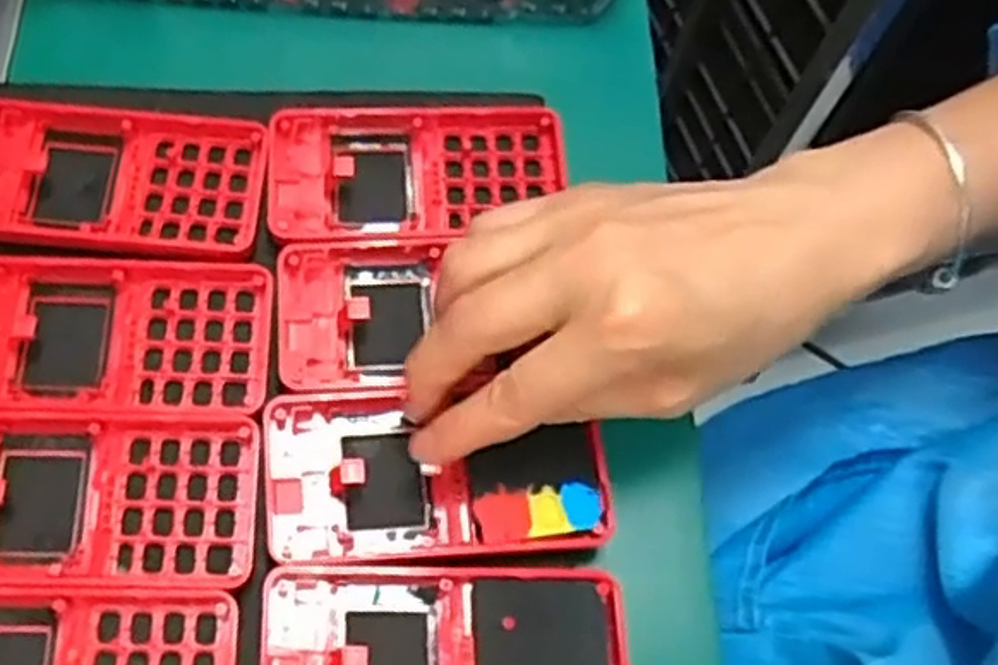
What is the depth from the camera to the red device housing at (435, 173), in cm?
41.2
